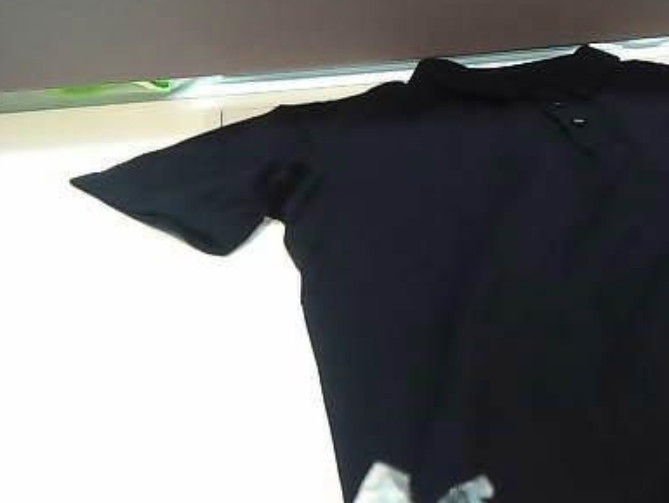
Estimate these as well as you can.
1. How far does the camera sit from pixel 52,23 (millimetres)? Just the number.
676
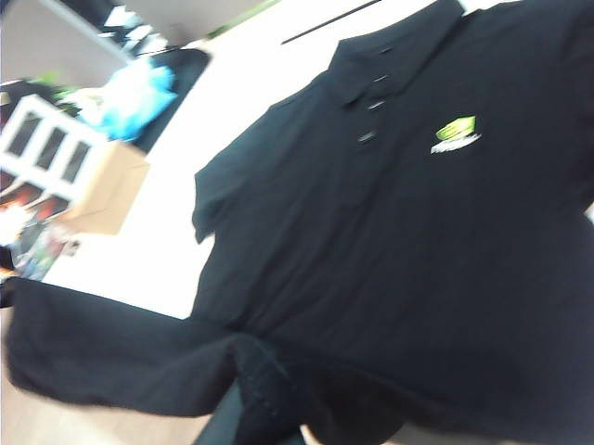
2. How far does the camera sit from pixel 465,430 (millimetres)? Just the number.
300
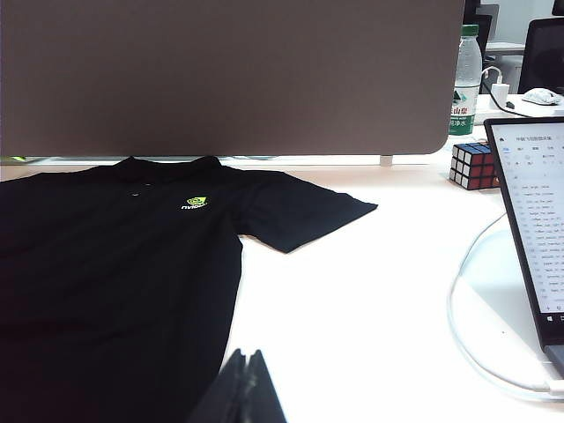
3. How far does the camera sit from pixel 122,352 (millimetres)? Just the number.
330
